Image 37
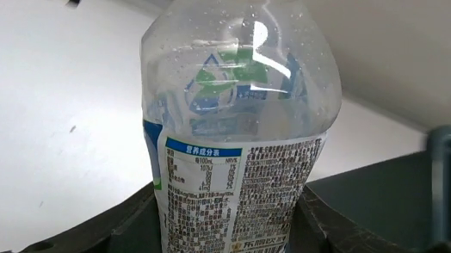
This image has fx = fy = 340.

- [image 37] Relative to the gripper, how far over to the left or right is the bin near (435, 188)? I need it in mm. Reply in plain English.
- The side-to-side move that centers the gripper on the bin near (435, 188) is 145 mm to the right.
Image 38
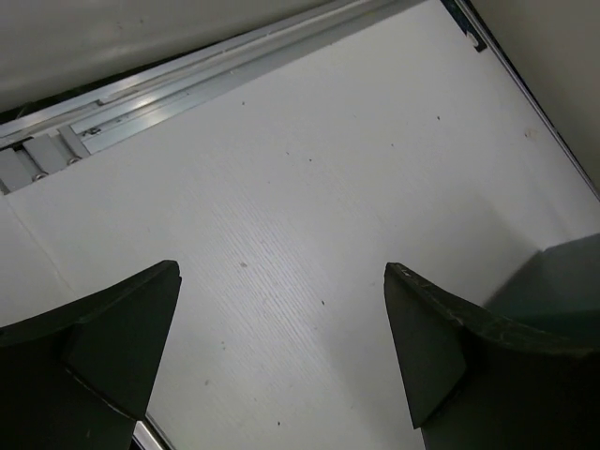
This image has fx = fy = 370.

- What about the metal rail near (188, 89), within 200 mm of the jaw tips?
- No.
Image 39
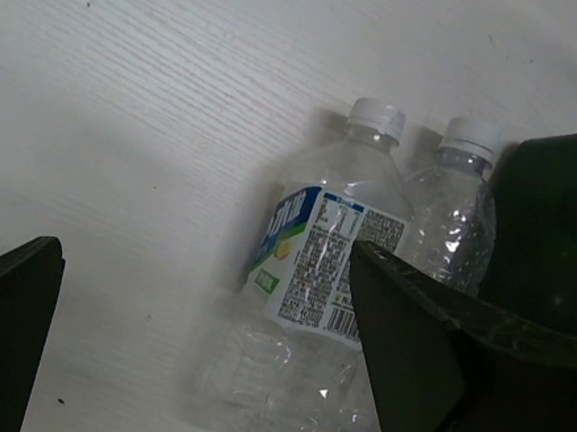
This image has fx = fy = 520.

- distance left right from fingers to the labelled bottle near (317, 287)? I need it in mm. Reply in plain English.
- The left/right gap between the gripper fingers and the labelled bottle near (317, 287) measures 53 mm to the right.
